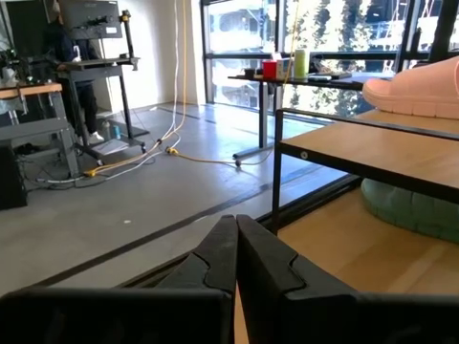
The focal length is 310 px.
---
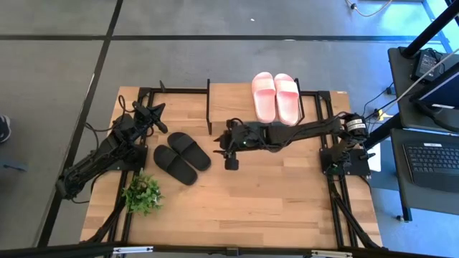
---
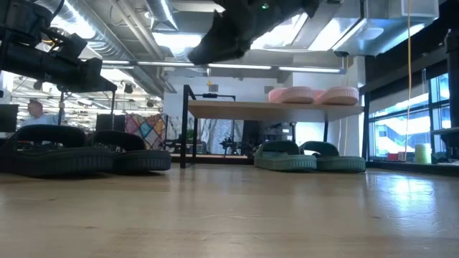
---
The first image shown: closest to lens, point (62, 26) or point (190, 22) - point (62, 26)
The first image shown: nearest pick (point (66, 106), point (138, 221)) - point (138, 221)
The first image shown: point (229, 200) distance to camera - 2.09 metres
